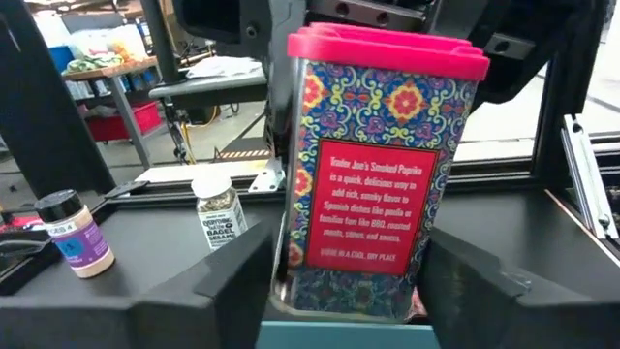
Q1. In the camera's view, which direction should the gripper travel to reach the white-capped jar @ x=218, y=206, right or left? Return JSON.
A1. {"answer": "left"}

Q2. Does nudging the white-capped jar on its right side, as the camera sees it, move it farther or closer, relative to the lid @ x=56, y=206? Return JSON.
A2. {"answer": "closer"}

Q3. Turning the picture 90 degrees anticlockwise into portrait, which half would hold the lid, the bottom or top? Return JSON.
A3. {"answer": "bottom"}

